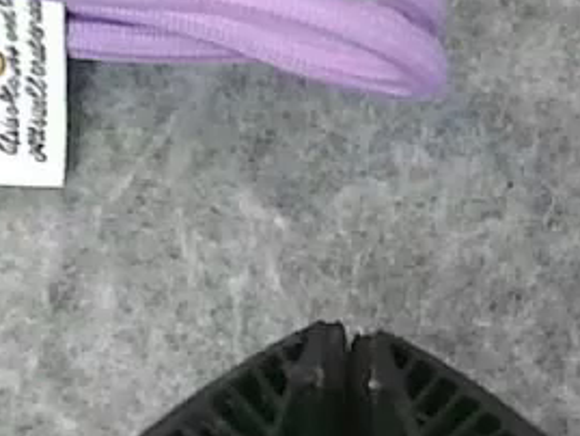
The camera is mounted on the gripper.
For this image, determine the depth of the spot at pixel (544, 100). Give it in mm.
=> 135 millimetres
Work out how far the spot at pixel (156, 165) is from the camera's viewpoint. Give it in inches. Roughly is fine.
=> 5 inches
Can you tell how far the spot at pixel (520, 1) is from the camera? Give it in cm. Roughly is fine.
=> 14 centimetres
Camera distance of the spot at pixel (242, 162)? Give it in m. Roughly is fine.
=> 0.14 metres
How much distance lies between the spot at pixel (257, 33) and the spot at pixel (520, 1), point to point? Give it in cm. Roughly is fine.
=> 4 centimetres
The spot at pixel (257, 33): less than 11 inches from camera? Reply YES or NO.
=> YES
